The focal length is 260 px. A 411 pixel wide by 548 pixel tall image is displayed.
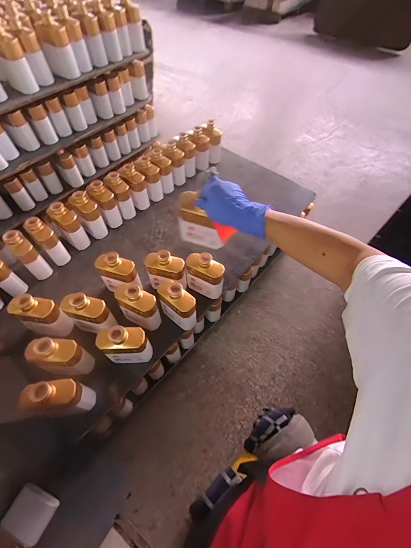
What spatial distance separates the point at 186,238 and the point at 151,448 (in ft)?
2.241

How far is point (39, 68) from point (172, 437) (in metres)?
1.294

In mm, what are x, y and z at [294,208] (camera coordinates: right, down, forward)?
(408, -297, 1176)

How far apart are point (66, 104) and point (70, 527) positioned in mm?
1381

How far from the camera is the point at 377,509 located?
7.85 inches

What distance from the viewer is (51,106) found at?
94.1 centimetres

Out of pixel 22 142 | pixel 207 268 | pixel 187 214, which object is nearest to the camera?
pixel 187 214

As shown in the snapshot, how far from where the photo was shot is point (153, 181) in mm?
1002

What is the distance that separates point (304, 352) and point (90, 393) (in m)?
0.778

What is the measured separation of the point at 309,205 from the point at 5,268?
1113mm

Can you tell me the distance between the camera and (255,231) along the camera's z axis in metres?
0.440

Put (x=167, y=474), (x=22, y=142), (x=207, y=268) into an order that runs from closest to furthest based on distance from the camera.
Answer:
(x=207, y=268)
(x=167, y=474)
(x=22, y=142)

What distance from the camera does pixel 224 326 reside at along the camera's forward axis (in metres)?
1.060

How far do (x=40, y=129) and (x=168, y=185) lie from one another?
500 millimetres

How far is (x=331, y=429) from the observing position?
883 mm

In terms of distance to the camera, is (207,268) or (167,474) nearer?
(207,268)

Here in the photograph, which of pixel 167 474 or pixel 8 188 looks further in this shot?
pixel 8 188

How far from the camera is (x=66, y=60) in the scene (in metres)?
0.904

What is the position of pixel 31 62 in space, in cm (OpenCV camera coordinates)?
(-56.6, -68.6, 83.9)

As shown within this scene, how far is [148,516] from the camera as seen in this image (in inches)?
29.48

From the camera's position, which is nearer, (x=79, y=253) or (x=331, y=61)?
(x=79, y=253)

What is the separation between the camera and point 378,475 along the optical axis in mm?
214

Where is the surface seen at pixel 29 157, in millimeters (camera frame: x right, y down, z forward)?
(-656, -435, 965)
